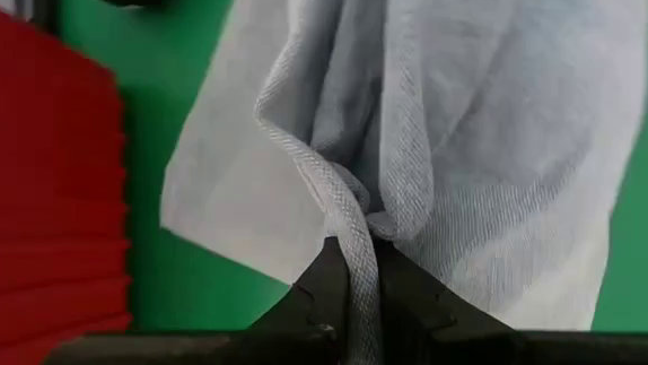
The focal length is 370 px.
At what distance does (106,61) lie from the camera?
0.386 meters

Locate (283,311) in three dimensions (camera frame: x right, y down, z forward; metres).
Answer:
(-0.007, 0.023, 0.063)

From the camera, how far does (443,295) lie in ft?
0.227

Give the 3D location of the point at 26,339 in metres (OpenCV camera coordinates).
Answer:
(-0.193, 0.102, 0.233)

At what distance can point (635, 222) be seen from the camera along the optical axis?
239 millimetres

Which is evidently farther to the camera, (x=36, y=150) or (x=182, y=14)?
(x=182, y=14)

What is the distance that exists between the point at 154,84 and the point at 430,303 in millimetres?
373

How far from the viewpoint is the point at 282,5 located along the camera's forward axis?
0.321 meters

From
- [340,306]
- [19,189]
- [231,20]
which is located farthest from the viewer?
[231,20]

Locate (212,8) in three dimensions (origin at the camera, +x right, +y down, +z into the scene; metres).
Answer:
(-0.107, -0.167, 0.356)

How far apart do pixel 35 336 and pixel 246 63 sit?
256mm

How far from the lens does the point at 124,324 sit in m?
0.312

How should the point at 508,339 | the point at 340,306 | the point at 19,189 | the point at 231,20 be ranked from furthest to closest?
the point at 231,20 → the point at 19,189 → the point at 340,306 → the point at 508,339

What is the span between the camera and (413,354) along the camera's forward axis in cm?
6.5

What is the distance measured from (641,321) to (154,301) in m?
0.381

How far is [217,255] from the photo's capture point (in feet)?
1.063

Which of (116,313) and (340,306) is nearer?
(340,306)

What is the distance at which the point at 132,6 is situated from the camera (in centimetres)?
38.0

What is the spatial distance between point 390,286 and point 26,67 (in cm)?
30.9

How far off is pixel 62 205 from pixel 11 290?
0.222ft

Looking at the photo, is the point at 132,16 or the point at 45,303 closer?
the point at 45,303

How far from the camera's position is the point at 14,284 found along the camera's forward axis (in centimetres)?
23.2

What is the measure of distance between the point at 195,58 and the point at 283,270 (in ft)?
0.720
